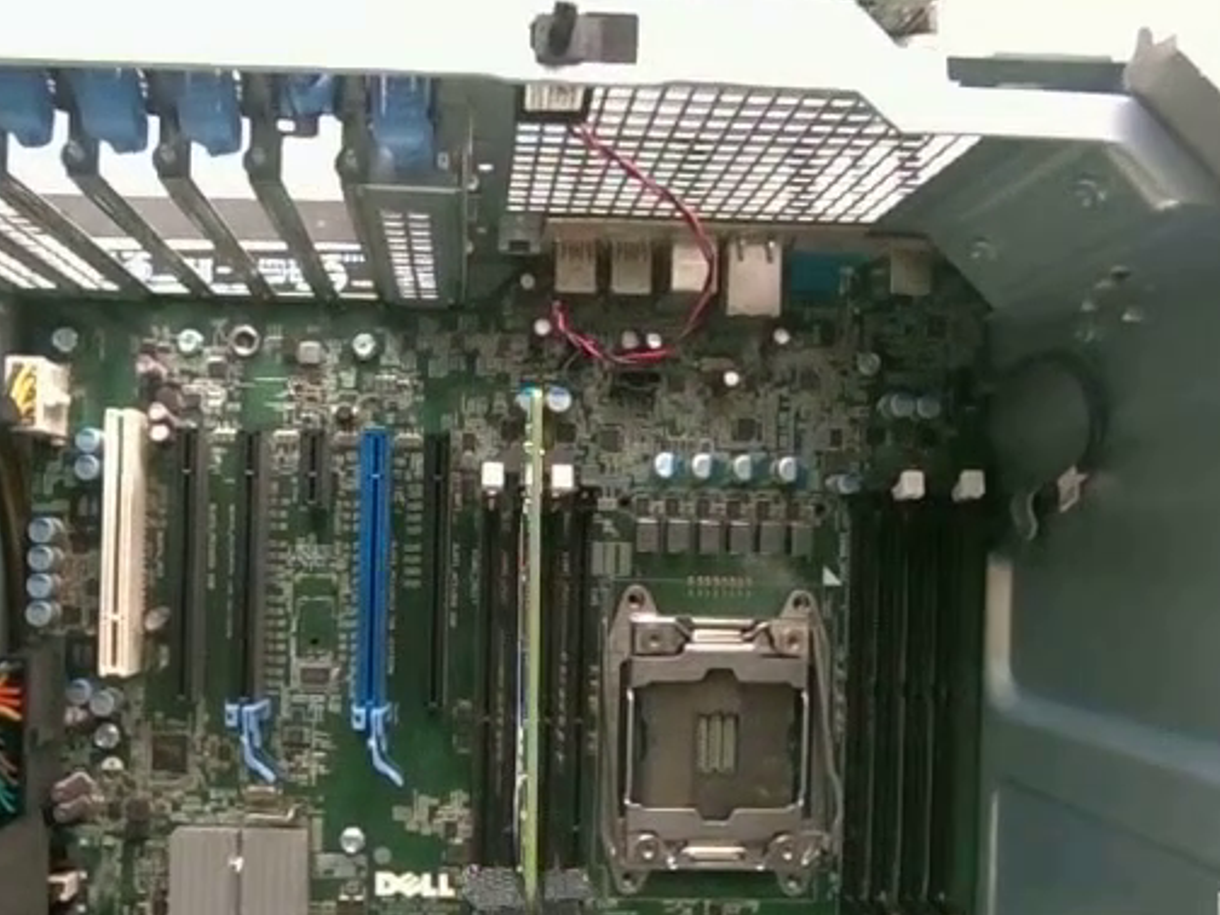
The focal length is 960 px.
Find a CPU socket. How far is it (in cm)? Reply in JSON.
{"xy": [715, 773], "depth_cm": 31.8}
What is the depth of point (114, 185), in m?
0.219
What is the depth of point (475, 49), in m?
0.170
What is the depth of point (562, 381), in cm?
32.0
